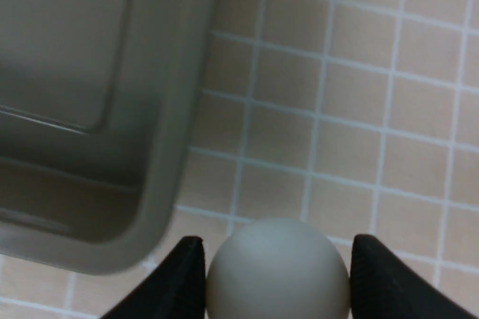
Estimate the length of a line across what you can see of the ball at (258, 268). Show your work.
Actual size ≈ 3.5 cm
Edge pixels: (209, 268), (346, 268)
Apparent size = 346 − 209 = 137 px
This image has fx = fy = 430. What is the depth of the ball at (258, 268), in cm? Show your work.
Distance = focal length × actual size / apparent size = 430 × 3.5 / 137 = 11.0 cm
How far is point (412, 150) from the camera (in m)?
0.298
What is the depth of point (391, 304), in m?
0.085
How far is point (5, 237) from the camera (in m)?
0.191
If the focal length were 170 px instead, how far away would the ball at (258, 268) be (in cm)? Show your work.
Distance = focal length × actual size / apparent size = 170 × 3.5 / 137 = 4.3 cm
